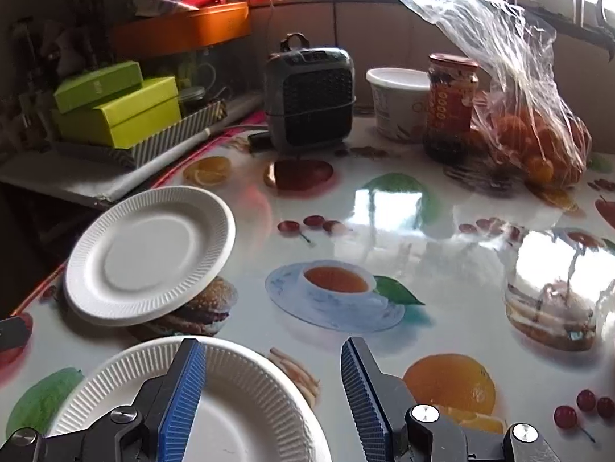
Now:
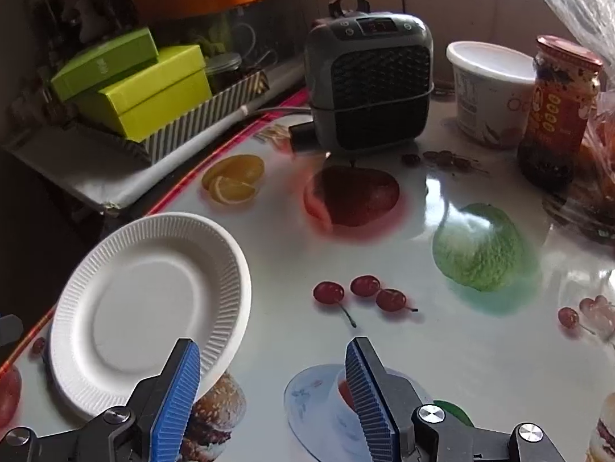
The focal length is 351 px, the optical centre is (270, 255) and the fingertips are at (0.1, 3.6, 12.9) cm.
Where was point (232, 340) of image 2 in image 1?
[221, 257]
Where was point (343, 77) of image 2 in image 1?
[291, 91]
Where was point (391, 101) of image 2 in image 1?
[325, 109]
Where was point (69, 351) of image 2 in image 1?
[82, 284]
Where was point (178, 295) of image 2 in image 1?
[177, 238]
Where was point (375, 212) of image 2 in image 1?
[317, 181]
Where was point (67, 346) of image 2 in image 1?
[80, 280]
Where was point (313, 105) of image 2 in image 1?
[268, 114]
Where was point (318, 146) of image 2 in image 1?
[271, 147]
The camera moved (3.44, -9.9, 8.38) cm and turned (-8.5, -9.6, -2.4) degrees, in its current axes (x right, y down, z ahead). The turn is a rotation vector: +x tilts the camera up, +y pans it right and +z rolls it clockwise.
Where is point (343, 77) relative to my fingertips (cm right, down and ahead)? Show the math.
Match in image 1: (291, 91)
Lens distortion: large, but it mostly cancels out here
Corrected for the turn = (291, 91) rotated by (8.5, 9.6, 2.4) degrees = (365, 19)
Shift in y = 19 − 77 = -58 px
Pixels from centre = 19 − 255 = -236 px
Depth = (focal length × move down − pixels from centre × move ahead) / shift = (351 × (-9.9) − (-236) × 8.38) / (-58) = (-3474.9 − (-1977.68)) / (-58) = -1497.22 / (-58) = 25.8 cm
Right of the camera ≈ 6.0 cm
Down from the camera ≈ -14.7 cm
Offset = (right, down, depth) − fingertips = (6.0, -14.7, 25.8) − (0.1, 3.6, 12.9) = (5.9, -18.3, 12.9) cm
Is that point where the fingertips would close? no
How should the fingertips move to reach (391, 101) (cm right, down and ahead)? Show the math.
Match in image 1: (325, 109)
Lens distortion: large, but it mostly cancels out here
Corrected for the turn = (325, 109) rotated by (8.5, 9.6, 2.4) degrees = (403, 39)
Shift in y = 39 − 101 = -62 px
Pixels from centre = 39 − 255 = -216 px
Depth = (focal length × move down − pixels from centre × move ahead) / shift = (351 × (-9.9) − (-216) × 8.38) / (-62) = (-3474.9 − (-1810.08)) / (-62) = -1664.82 / (-62) = 26.9 cm
Right of the camera ≈ 10.4 cm
Down from the camera ≈ -13.2 cm
Offset = (right, down, depth) − fingertips = (10.4, -13.2, 26.9) − (0.1, 3.6, 12.9) = (10.3, -16.8, 14.0) cm
Is that point where the fingertips would close? no
